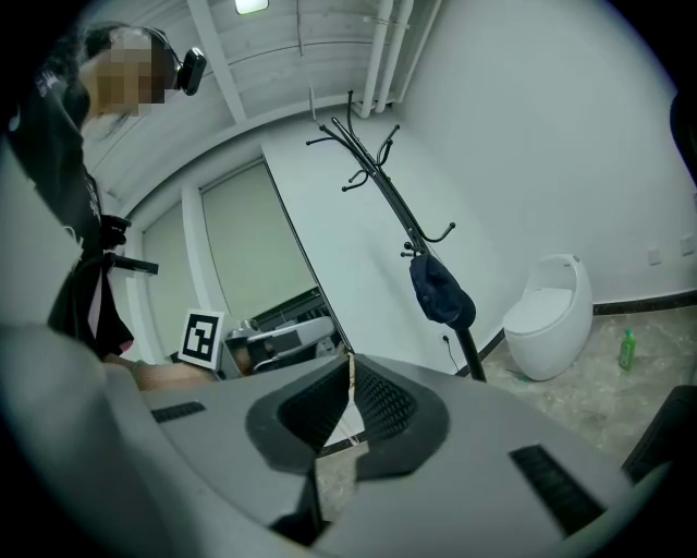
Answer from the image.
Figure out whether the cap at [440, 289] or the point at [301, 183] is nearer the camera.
The cap at [440, 289]
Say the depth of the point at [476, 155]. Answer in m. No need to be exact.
Roughly 1.04 m
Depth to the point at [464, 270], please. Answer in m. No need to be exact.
Roughly 1.18 m
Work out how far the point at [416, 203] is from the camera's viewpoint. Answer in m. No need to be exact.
Roughly 1.24 m
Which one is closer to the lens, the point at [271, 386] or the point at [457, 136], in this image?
The point at [271, 386]
